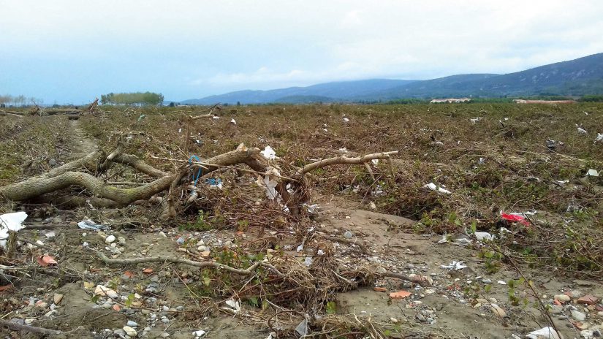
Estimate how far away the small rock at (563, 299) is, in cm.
243.9
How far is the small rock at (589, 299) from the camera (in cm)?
238.9
